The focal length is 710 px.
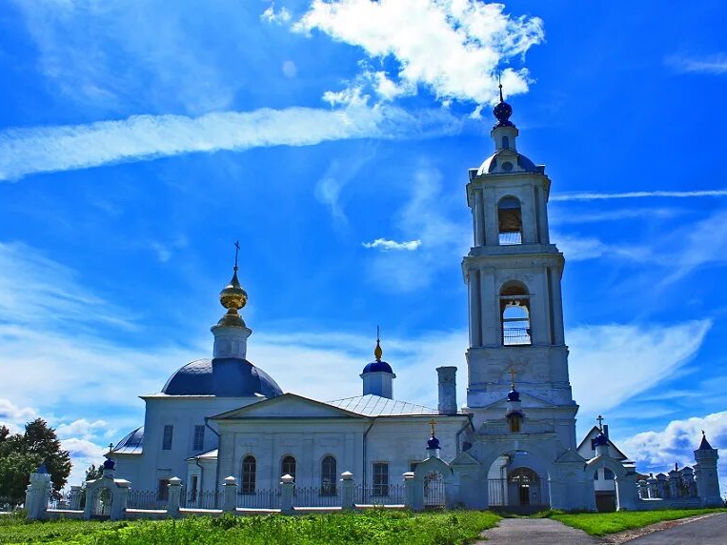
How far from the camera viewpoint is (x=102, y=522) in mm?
20379

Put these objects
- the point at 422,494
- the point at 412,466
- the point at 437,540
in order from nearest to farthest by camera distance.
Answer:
1. the point at 437,540
2. the point at 422,494
3. the point at 412,466

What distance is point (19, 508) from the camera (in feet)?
81.0

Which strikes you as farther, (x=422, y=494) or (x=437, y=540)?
(x=422, y=494)

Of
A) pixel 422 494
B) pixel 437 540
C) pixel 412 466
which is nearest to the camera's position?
pixel 437 540

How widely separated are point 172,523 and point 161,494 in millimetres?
17073

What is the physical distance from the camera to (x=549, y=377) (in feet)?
92.7

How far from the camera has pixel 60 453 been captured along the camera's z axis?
1671 inches

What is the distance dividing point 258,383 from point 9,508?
12006 mm

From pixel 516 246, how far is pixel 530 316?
3071 millimetres

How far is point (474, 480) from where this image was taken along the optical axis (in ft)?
73.0

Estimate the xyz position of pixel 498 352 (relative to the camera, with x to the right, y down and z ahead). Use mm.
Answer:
(5469, 3220, 28818)

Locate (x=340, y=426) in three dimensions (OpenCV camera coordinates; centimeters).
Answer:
(-88, 593, 2737)

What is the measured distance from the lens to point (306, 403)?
90.5 feet

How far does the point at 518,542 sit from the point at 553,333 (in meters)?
17.4

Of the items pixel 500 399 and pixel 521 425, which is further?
pixel 500 399

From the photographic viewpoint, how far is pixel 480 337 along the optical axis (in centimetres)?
2936

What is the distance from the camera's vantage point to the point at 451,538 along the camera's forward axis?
12.1m

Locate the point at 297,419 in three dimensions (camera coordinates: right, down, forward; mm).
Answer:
(-2536, 5680, 27393)

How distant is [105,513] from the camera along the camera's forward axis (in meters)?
22.3

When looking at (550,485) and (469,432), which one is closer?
(550,485)

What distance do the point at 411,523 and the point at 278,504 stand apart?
12262 millimetres

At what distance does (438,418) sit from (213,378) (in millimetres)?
11569
